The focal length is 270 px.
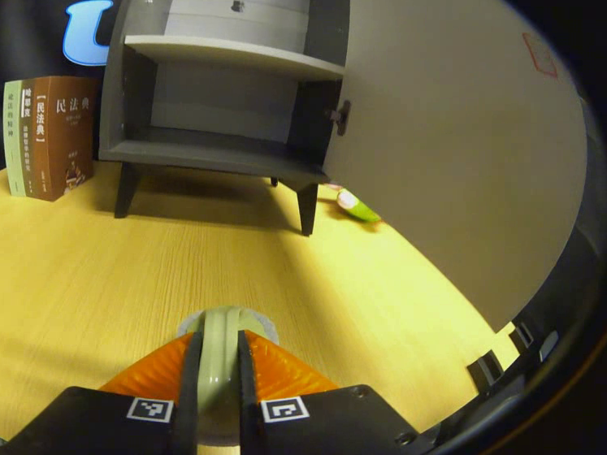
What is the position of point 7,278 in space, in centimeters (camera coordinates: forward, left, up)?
(14.7, 33.1, -8.3)

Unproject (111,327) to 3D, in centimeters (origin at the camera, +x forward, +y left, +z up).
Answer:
(18.3, 17.2, -11.7)

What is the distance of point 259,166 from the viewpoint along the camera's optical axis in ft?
1.173

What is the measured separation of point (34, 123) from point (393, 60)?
56.6 cm

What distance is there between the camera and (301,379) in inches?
3.52

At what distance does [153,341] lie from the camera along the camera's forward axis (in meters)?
0.192

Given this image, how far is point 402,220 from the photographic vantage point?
0.253 m

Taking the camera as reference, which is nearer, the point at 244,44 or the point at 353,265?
the point at 244,44

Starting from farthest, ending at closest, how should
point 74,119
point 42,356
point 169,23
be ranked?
point 169,23
point 74,119
point 42,356

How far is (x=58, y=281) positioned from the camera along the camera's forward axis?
19.1 cm

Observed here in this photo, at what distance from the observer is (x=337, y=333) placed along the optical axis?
281 millimetres

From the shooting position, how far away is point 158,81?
0.427 m

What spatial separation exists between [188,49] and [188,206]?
1.027ft

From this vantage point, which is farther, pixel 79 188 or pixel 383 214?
pixel 79 188

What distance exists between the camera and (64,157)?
1.046 ft

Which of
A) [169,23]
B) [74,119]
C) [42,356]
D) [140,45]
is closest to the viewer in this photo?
[42,356]

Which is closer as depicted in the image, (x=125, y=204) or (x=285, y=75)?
(x=125, y=204)

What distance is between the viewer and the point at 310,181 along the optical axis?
1.266 ft

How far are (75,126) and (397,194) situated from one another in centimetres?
57.3

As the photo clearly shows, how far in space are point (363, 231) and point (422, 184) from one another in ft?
1.044

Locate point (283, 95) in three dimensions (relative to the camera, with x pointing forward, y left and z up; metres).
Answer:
(0.536, 0.026, 0.345)

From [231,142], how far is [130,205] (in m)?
0.238

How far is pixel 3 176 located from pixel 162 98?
493 mm
